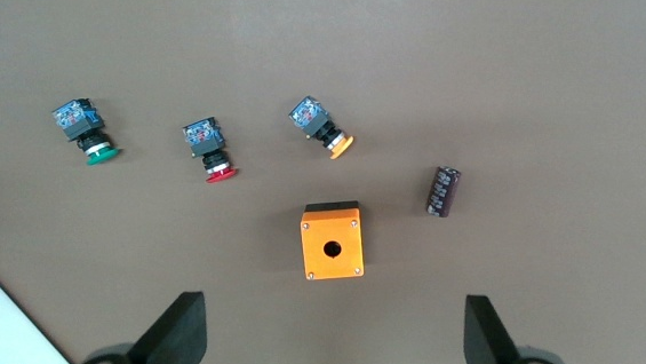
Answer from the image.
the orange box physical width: 7.2 cm
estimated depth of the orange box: 53.3 cm
